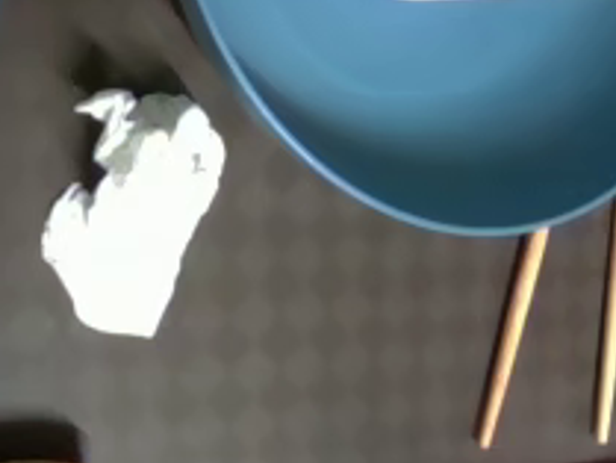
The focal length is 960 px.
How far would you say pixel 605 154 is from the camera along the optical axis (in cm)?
30.9

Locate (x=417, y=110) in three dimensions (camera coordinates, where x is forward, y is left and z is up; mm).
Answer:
(320, -34, 39)

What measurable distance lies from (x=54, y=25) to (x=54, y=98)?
0.021m

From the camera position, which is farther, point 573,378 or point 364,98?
point 573,378

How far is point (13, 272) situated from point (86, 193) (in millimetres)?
31

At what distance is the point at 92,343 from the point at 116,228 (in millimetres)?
40

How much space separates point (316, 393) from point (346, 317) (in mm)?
27

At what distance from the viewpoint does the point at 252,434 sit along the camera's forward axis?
0.989 feet

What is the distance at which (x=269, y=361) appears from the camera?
0.303 meters

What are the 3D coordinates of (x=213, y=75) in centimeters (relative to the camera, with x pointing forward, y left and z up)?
(28.8, 2.9, 4.7)

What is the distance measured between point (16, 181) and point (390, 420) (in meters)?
0.149

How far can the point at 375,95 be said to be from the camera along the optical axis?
31.4 centimetres

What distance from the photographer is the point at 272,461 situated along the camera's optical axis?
12.04 inches

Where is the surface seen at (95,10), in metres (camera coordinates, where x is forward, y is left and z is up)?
(0.269, 0.061, 0.063)

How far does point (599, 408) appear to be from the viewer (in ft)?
1.213

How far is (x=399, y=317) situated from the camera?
0.327m

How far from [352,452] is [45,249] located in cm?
12.5

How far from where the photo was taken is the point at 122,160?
24.5 centimetres

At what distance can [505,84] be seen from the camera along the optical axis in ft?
1.089
